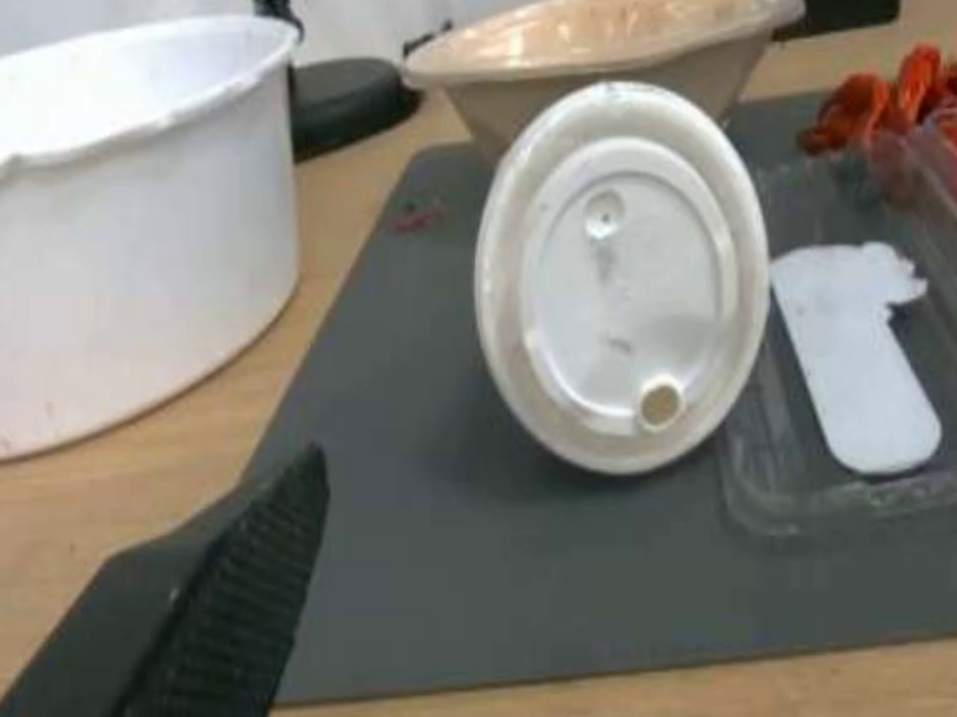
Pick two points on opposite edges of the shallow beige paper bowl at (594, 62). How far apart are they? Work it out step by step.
Physical span ~ 16.4 cm
Endpoints: (441, 89), (773, 32)
Span in the image = sqrt((773 - 441)**2 + (89 - 32)**2) = 337 px
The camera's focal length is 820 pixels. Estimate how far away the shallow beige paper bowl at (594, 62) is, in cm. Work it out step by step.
Distance from the camera = focal length * physical span / span in the image = 820 * 16.4 / 337 = 39.9 cm
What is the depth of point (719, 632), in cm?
20.8
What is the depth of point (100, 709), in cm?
7.3
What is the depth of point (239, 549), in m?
0.09
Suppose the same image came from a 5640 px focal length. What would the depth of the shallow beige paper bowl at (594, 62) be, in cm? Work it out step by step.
Distance from the camera = focal length * physical span / span in the image = 5640 * 16.4 / 337 = 274.5 cm
